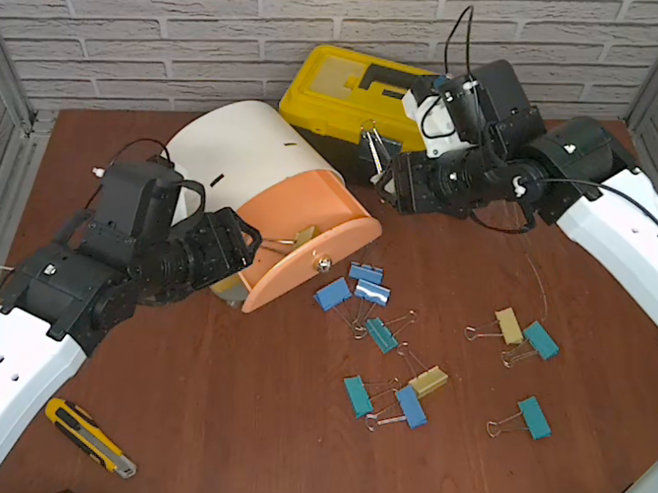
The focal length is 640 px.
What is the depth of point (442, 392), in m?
0.90
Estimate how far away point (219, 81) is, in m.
1.21
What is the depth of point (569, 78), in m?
1.19
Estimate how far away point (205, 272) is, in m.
0.64
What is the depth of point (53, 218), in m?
1.09
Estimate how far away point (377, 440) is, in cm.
85.9
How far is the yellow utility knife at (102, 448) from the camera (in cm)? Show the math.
Opposite edges: (74, 420), (131, 477)
Physical size ≈ 10.8 cm
Apparent size = √((131 − 74)² + (477 − 420)²) = 81 px
Depth = focal length × physical size ÷ apparent size = 640 × 10.8 ÷ 81 = 85.3 cm
